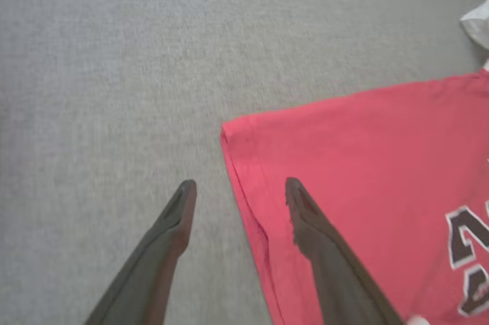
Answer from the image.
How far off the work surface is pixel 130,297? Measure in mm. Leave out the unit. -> 77
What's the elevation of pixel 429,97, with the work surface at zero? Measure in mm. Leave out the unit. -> 0
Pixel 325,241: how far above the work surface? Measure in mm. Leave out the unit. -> 74
